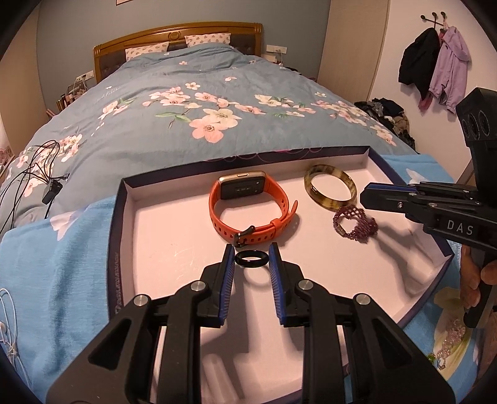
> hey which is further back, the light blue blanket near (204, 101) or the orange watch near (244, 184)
the light blue blanket
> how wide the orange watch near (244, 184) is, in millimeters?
67 mm
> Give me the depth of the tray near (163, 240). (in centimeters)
14.1 cm
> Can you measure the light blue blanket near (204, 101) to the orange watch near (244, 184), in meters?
0.437 m
